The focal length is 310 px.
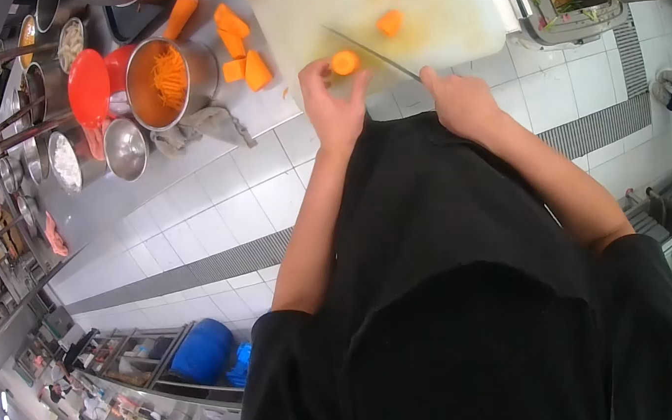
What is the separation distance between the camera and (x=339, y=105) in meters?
0.425

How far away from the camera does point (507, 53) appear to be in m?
1.120

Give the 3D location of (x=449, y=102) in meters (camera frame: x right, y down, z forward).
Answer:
(0.158, -0.149, 0.385)

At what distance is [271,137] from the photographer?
5.086 ft

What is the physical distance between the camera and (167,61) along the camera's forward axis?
521mm

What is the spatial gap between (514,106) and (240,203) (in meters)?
1.587

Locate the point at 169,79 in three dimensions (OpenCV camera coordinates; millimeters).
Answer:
(-363, -273, 540)

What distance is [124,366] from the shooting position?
7.346 ft

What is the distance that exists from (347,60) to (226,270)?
1997 mm

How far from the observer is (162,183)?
1.727 metres

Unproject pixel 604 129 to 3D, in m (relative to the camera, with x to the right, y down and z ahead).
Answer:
(1.509, -0.434, 1.167)

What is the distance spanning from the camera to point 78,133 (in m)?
0.628

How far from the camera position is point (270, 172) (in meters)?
1.600

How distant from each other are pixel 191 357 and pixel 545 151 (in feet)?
8.173

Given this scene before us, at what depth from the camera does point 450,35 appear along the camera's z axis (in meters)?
0.415

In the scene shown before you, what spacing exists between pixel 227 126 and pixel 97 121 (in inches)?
11.48

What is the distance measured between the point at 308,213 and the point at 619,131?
1.903 meters
